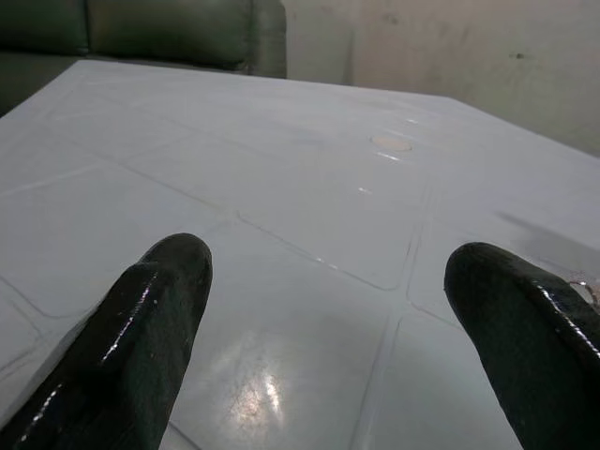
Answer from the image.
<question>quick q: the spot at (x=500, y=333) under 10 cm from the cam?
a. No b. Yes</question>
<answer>b. Yes</answer>
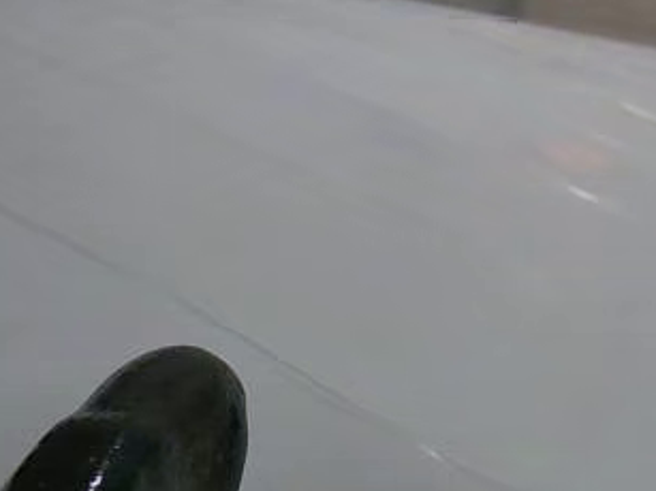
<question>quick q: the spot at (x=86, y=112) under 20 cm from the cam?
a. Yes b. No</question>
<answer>b. No</answer>
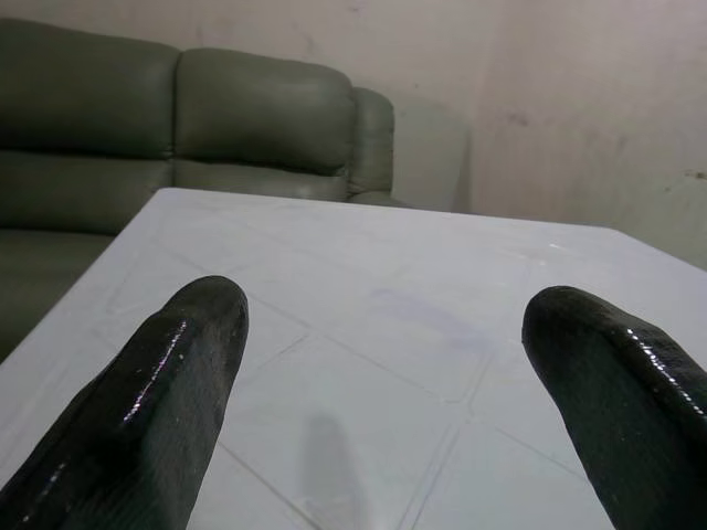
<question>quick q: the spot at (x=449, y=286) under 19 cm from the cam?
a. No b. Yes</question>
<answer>a. No</answer>
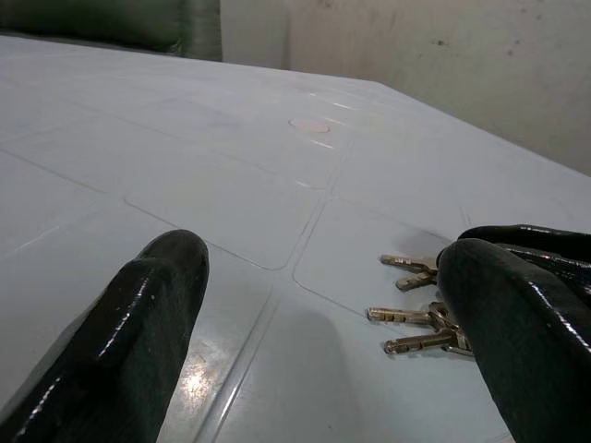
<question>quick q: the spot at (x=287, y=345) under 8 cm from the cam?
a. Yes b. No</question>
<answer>b. No</answer>
